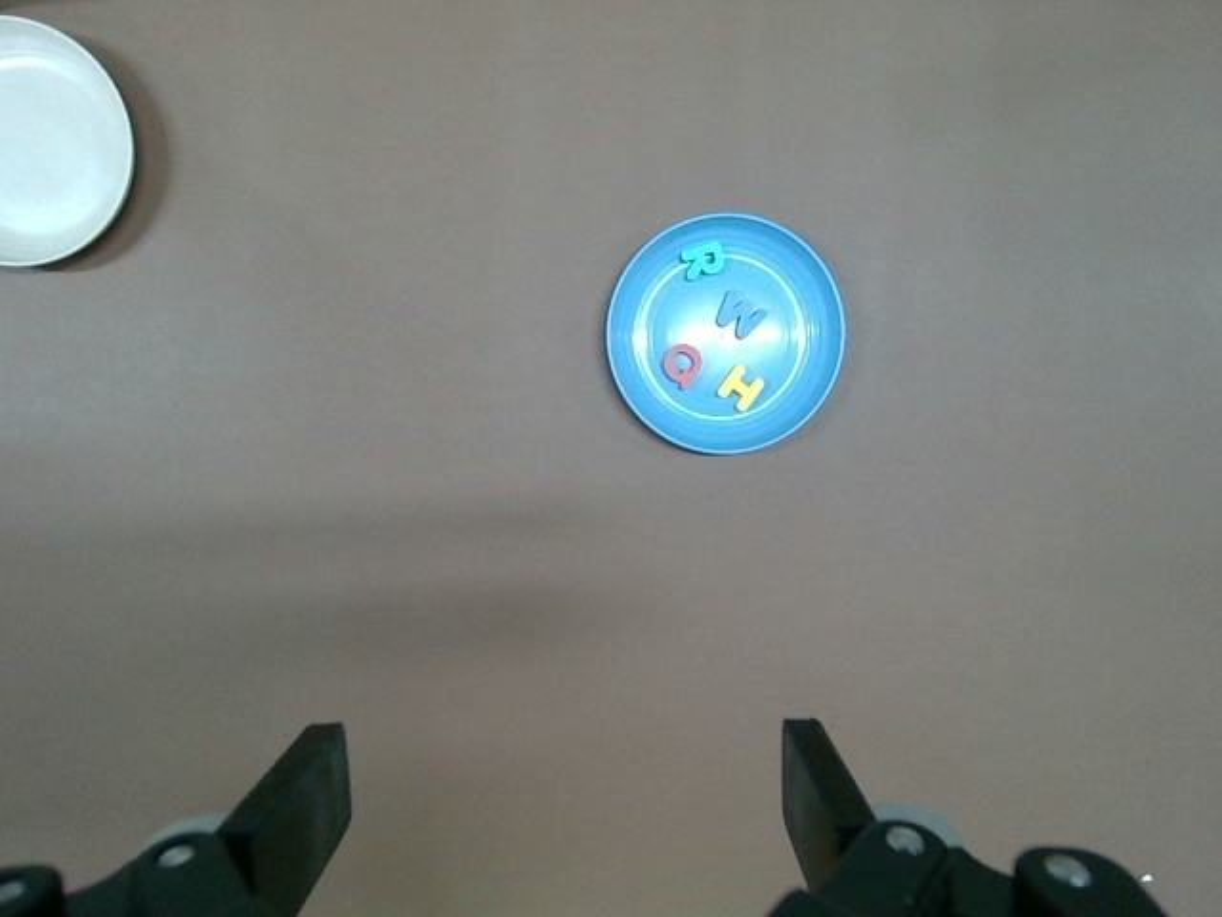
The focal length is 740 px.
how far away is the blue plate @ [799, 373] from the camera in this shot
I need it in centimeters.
62.6

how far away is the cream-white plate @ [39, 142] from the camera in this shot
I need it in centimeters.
62.0

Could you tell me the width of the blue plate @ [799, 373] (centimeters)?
19.8

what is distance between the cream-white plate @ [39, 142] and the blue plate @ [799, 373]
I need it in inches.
26.5

